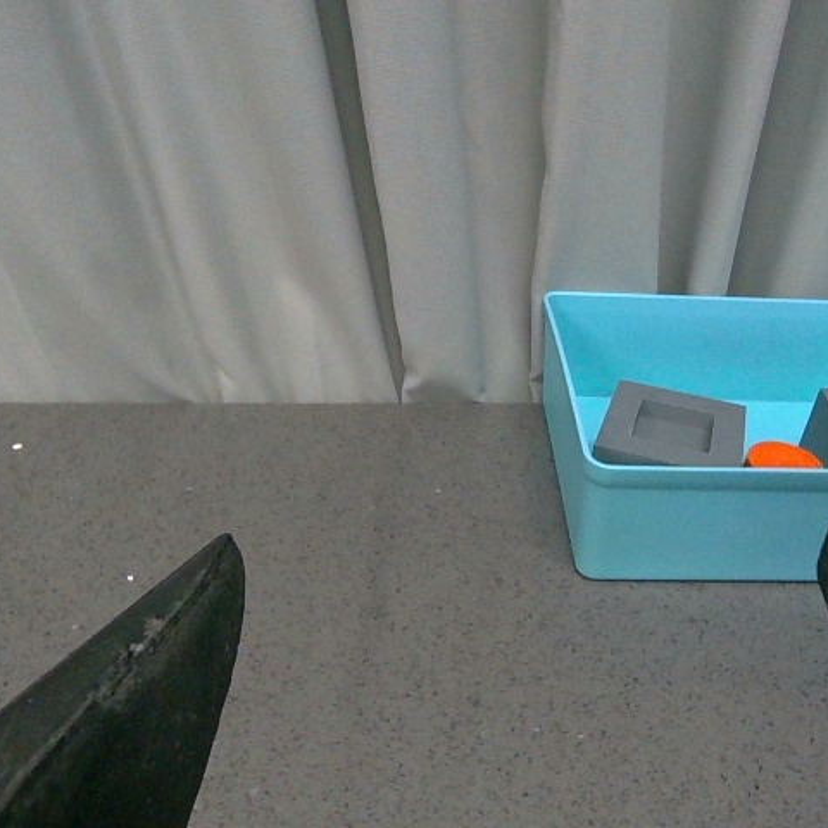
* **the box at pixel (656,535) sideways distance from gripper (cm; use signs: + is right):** +11
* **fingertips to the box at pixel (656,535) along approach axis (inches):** 10
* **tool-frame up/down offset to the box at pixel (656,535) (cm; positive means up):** -20
